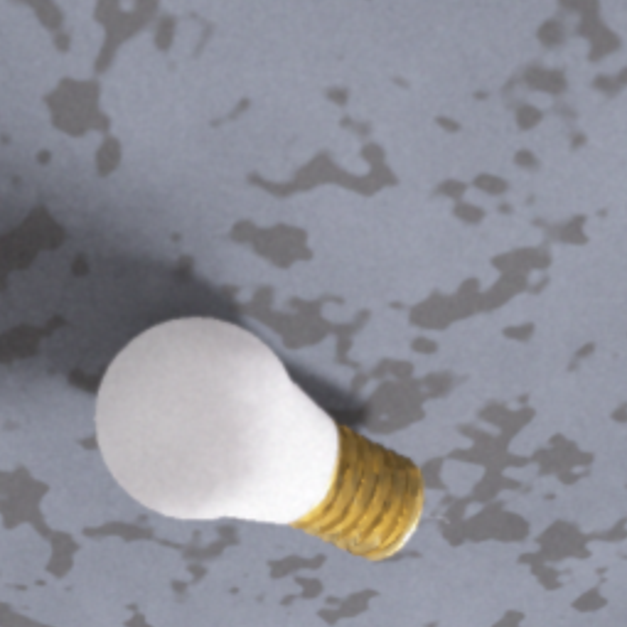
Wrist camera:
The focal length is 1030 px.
<question>What depth does the camera see the bulb seen at (247, 441) at?</question>
<answer>130 mm.</answer>
<question>Find which of pixel (379, 165) and pixel (502, 522) lies farther from the camera.</question>
<answer>Pixel (502, 522).</answer>
<question>Report the depth value at pixel (328, 28).</question>
<answer>124 mm.</answer>
<question>Which would the camera see as farther away: pixel (419, 421) or pixel (397, 141)?</question>
<answer>Pixel (419, 421).</answer>
